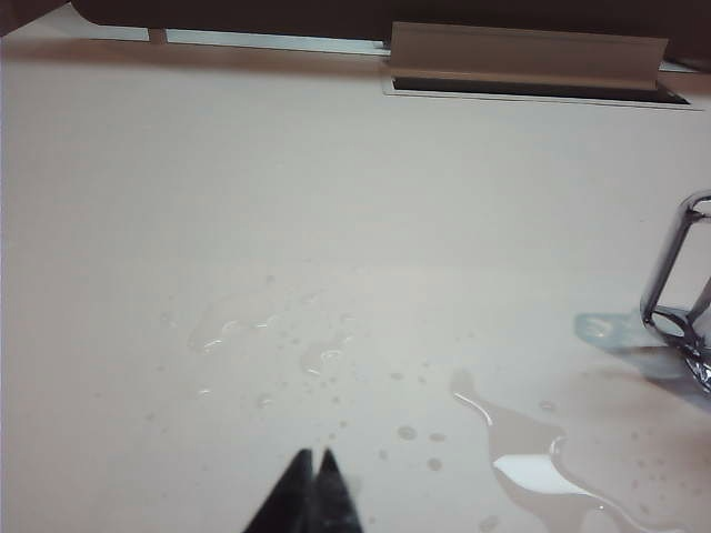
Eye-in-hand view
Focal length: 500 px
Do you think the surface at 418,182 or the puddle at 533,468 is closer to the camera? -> the puddle at 533,468
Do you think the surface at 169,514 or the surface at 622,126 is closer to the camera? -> the surface at 169,514
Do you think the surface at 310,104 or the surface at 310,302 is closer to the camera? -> the surface at 310,302
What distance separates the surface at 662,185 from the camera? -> 45.8 centimetres
